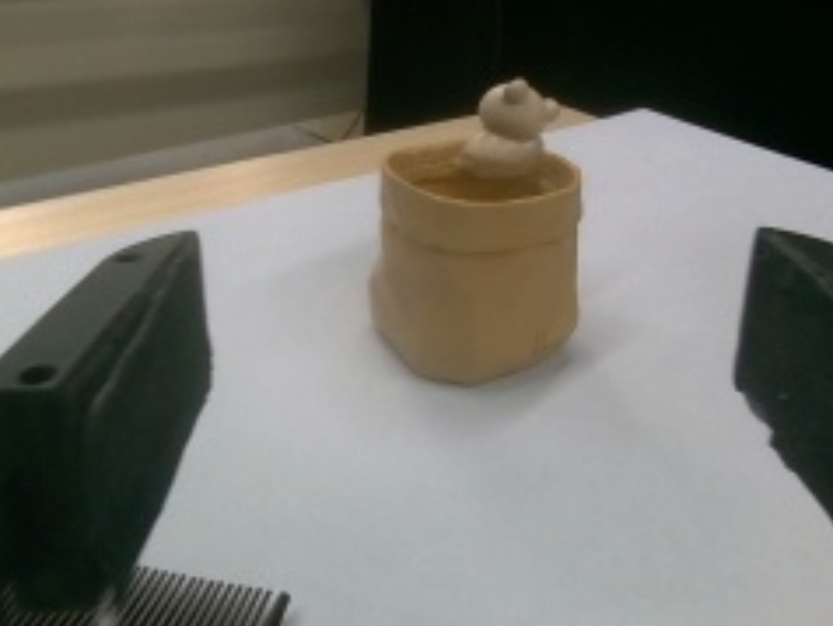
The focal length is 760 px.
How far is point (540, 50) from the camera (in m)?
1.22
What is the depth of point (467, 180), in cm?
31.0
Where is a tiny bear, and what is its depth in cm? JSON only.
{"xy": [505, 152], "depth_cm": 30.1}
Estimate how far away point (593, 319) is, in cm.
34.4
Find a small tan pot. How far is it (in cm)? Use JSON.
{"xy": [474, 285], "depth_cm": 27.1}
